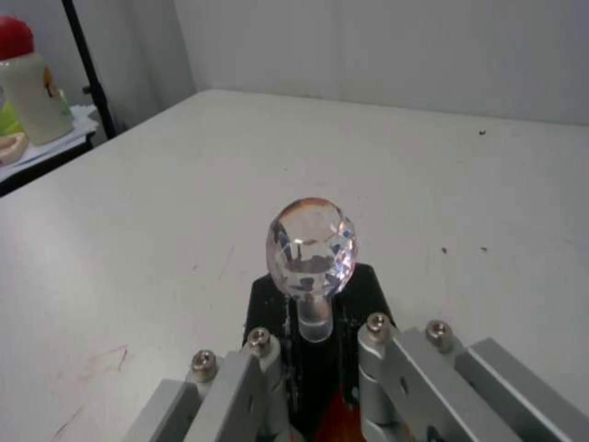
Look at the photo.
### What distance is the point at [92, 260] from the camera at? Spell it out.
Twenty-five centimetres.

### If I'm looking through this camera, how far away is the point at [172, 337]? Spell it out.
Eighteen centimetres.

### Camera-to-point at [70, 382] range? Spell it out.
Seventeen centimetres.

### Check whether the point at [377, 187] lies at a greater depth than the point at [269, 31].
No.

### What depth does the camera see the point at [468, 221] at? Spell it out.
Twenty-one centimetres.

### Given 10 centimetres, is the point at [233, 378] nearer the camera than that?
Yes.

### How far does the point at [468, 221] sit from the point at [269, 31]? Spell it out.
Thirty-three centimetres.

